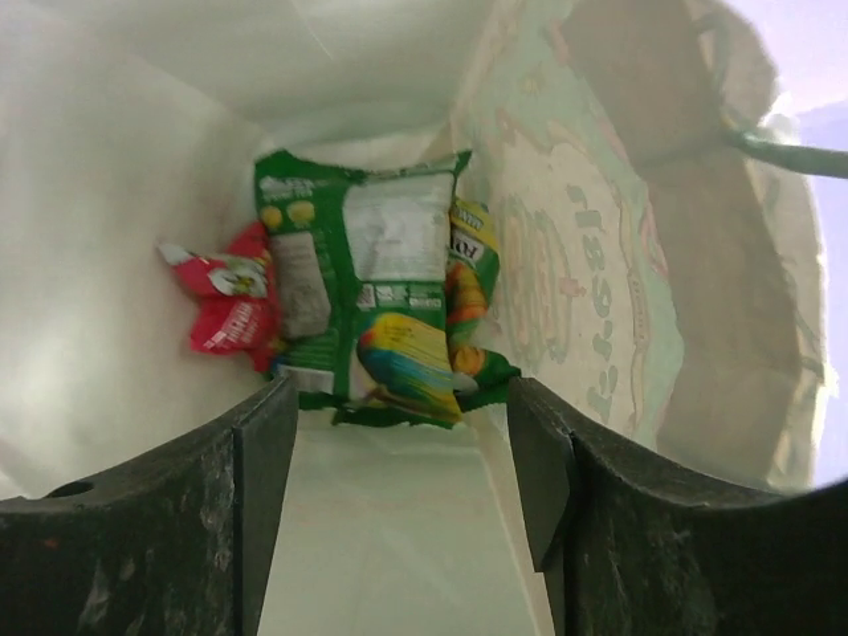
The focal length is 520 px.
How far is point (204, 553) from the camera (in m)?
0.08
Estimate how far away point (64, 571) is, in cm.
5.3
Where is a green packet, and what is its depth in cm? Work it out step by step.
Position in the image: (358, 235)
Endpoints: (358, 412), (362, 170)
Apparent size = sqrt((362 - 358)^2 + (412 - 170)^2) = 242 px
Actual size ≈ 14.5 cm
Distance from the camera = focal length * actual size / apparent size = 520 * 14.5 / 242 = 31.2 cm
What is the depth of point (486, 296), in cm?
30.9
